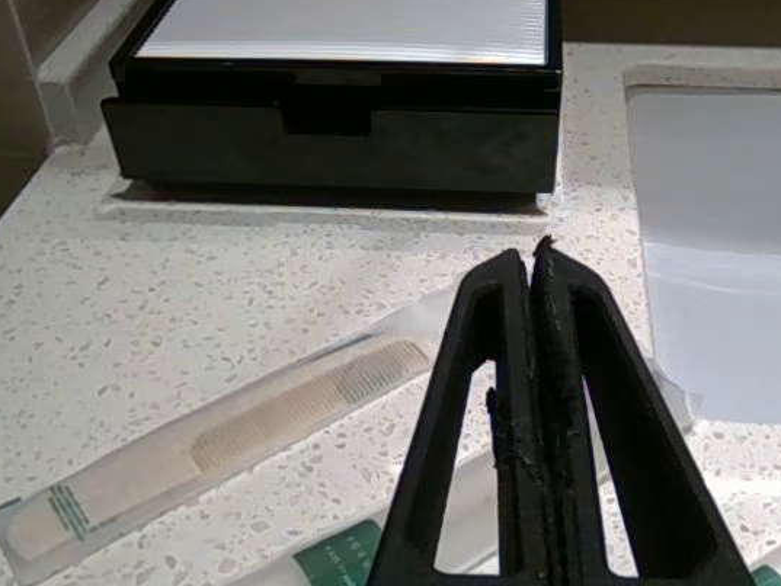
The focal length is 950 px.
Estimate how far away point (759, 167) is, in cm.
61.3
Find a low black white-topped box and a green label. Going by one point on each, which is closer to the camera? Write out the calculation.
Low black white-topped box: pixel (338, 69), depth ≈ 43.7 cm
Green label: pixel (338, 560), depth ≈ 29.9 cm
Compare the depths: 29.9 < 43.7
Closer: green label
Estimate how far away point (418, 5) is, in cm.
48.9
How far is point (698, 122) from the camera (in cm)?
60.0
